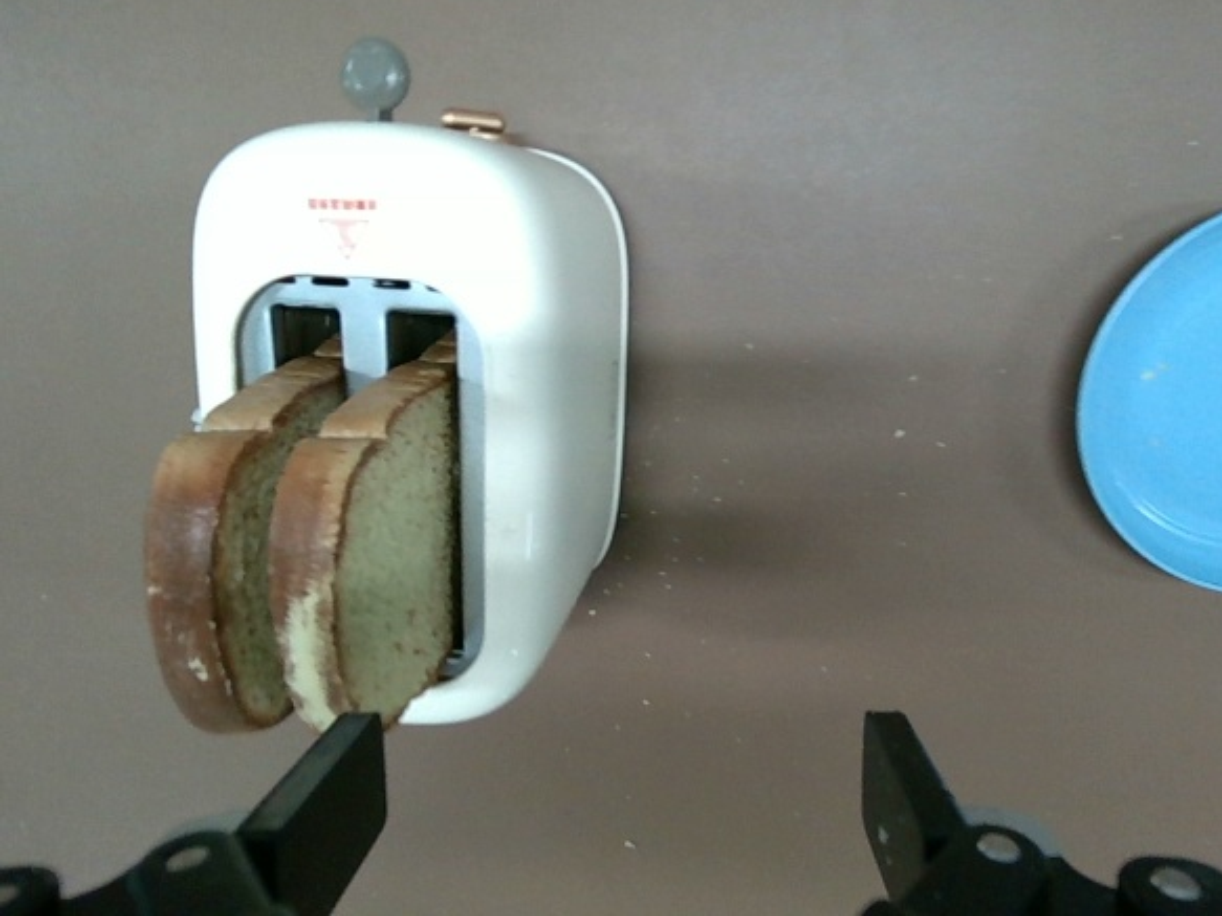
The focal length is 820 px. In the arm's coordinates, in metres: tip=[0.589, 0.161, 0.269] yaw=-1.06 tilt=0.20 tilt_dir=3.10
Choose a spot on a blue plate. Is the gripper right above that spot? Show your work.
Blue plate: at (1208, 411)
Going straight down, the gripper lands at: (712, 404)
Error right in the image ≈ 0.250 m
Error up in the image ≈ 0.000 m
Image right, in the arm's axes = (cos(yaw), sin(yaw)) = (cos(-1.06), sin(-1.06)) = (0.489, -0.872)
Image up, in the arm's axes = (-sin(yaw), cos(yaw)) = (0.872, 0.489)
Move = error right * image right + error up * image up = 0.250 * (0.489, -0.872) + 0.000 * (0.872, 0.489) = (0.122, -0.218) m
Goal = tip + move = (0.589, 0.161) + (0.122, -0.218) = (0.711, -0.057) m
Distance to move = sqrt(0.122^2 + (-0.218)^2) = 0.250 m
Lined up (within 0.02 m)? 0.250 >= 0.02, so no
